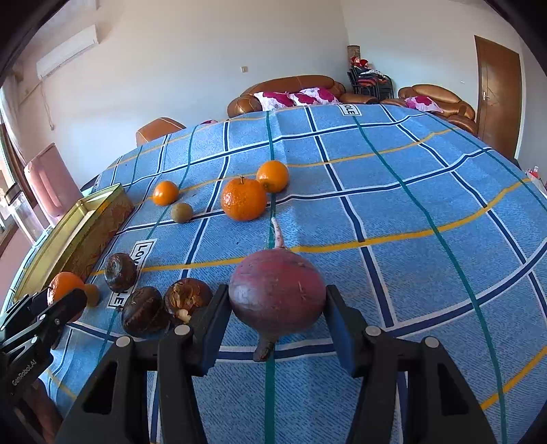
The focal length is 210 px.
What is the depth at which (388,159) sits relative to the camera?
0.245 metres

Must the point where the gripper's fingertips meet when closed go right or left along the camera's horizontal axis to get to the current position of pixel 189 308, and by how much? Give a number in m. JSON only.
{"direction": "left", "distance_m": 0.059}

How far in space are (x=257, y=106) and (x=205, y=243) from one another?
244.2 cm

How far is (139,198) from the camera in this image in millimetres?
322

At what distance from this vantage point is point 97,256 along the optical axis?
0.718 feet

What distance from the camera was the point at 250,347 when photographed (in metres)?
0.118

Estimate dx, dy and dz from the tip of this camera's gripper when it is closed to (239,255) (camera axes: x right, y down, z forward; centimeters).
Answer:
(-3.3, -1.9, 5.0)

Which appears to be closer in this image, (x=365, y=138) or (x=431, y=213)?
(x=431, y=213)

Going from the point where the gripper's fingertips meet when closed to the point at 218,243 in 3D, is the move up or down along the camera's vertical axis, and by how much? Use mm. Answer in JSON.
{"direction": "up", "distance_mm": 29}

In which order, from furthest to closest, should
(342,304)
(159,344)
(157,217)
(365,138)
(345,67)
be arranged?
(345,67) > (365,138) > (157,217) > (342,304) > (159,344)

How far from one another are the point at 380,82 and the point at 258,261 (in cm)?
399.4

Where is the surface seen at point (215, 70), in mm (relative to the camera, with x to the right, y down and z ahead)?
(-754, -2071, 1946)

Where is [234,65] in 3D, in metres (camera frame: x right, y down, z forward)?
(-0.538, -2.213, 2.029)

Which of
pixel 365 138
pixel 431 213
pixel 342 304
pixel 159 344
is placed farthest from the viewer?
pixel 365 138

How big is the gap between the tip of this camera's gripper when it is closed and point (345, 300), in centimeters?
4.6

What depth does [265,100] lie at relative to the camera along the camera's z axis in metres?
2.045

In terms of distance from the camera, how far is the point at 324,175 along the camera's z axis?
0.251 m

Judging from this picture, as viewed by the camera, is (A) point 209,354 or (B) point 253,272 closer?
(A) point 209,354

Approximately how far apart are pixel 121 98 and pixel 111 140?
19.61 inches

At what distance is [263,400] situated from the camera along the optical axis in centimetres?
9.1

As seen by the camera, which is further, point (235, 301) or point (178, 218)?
point (178, 218)

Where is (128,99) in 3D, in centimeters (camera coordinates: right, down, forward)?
(-166.0, -152.7, 153.9)

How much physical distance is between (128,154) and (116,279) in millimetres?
400

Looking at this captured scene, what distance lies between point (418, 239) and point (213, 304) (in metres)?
0.168

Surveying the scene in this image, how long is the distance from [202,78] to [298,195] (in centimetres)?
269.4

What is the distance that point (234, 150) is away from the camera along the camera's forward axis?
33.5cm

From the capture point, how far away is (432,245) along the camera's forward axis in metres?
0.144
